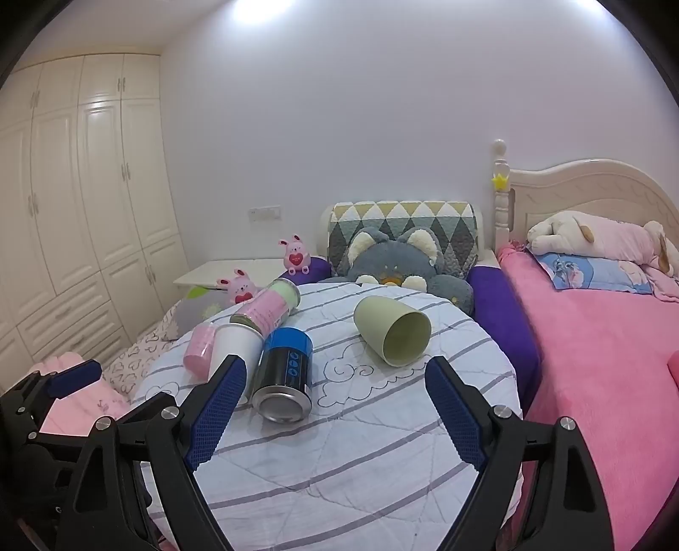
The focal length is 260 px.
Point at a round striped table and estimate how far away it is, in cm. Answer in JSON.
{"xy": [361, 445], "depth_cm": 22.9}
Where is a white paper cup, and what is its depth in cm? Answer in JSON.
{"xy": [231, 343], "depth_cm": 30.5}
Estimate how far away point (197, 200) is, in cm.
169.8
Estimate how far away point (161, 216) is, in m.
1.74
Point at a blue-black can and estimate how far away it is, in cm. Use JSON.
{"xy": [284, 377], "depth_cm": 25.8}
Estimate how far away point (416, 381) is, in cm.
29.9
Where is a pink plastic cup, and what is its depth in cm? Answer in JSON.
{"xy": [200, 350], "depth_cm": 33.1}
